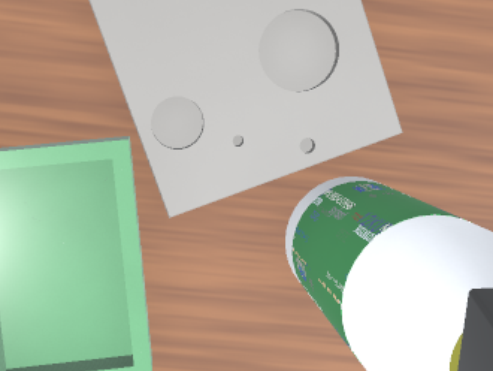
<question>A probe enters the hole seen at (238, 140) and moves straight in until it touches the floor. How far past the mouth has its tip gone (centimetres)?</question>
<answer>0.6</answer>
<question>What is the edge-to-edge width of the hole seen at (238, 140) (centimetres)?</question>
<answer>0.5</answer>
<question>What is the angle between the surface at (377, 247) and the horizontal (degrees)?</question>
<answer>90</answer>
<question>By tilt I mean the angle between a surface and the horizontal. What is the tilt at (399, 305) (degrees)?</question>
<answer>63</answer>
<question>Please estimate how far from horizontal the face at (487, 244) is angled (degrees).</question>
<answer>63</answer>
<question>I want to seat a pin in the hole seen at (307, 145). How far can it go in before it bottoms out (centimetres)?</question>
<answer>0.4</answer>
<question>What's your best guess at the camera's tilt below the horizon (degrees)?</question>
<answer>78</answer>
